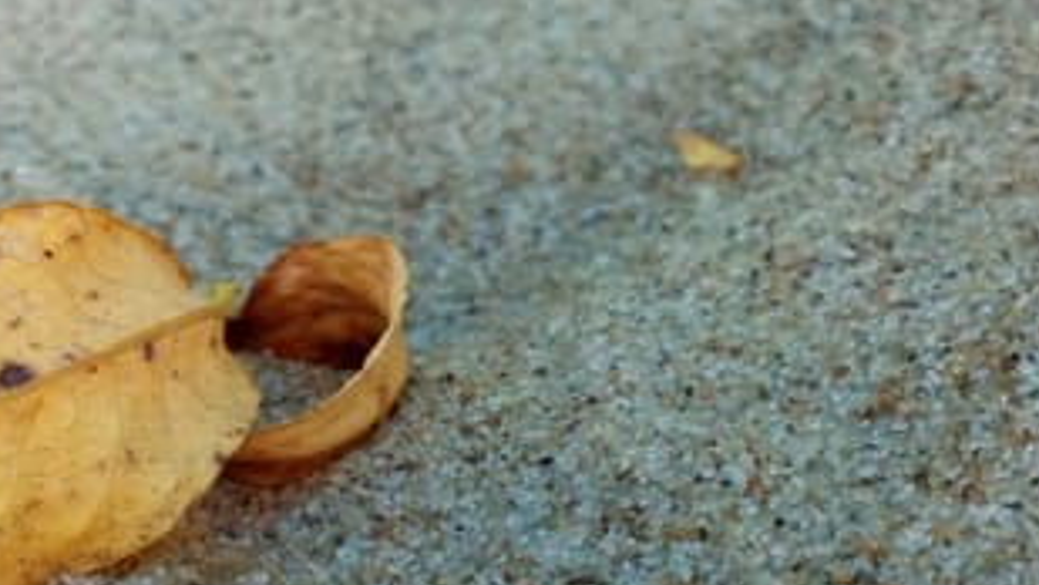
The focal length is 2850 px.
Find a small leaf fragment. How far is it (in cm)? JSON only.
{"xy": [327, 331], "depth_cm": 21.8}
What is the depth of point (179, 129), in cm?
24.3
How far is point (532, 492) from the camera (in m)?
0.204
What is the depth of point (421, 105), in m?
0.246
